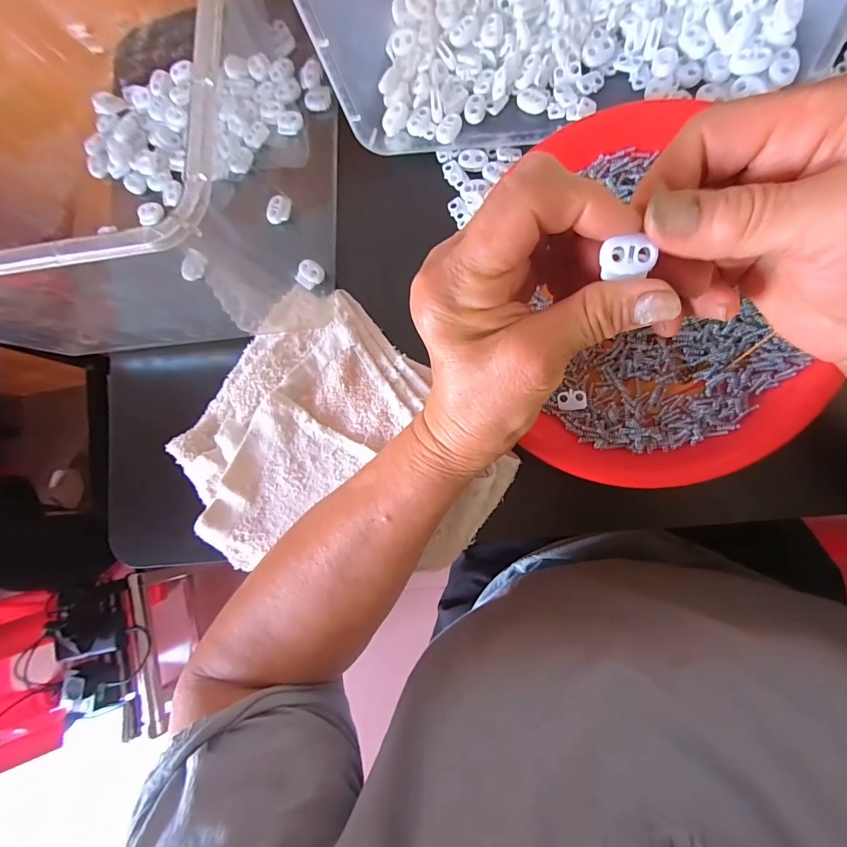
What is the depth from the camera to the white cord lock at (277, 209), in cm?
32.5
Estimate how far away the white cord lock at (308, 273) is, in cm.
31.1
